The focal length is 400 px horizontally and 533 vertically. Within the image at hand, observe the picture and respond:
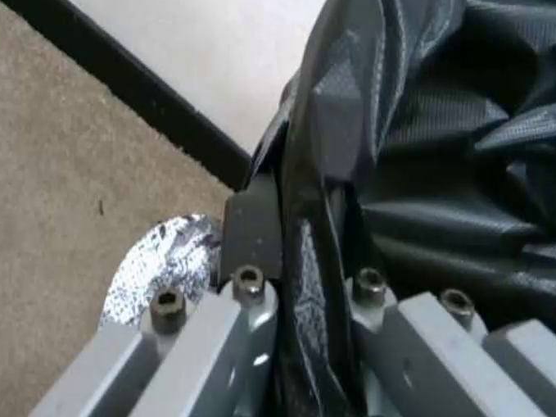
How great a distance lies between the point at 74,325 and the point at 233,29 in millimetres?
299

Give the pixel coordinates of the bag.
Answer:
[312,263]

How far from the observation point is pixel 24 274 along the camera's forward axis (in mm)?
354

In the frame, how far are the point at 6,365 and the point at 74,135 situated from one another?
0.211 m

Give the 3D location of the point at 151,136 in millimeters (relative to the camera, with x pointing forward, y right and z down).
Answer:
(532, -172, -73)

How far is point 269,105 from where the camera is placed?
1.719ft

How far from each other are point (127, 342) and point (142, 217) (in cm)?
40.4

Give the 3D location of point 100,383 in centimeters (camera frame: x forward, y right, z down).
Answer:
(7.4, -3.4, 2.5)

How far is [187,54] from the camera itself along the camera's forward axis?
49.3cm

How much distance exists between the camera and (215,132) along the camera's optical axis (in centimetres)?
55.0

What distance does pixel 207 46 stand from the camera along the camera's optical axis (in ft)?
1.591

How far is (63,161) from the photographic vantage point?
429mm

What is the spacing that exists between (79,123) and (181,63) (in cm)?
13.6

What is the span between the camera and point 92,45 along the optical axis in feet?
1.604

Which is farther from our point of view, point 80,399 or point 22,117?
point 22,117

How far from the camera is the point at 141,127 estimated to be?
1.726ft

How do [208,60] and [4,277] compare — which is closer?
[4,277]

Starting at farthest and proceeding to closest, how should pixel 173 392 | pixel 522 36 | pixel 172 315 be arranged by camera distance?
pixel 522 36 > pixel 172 315 > pixel 173 392
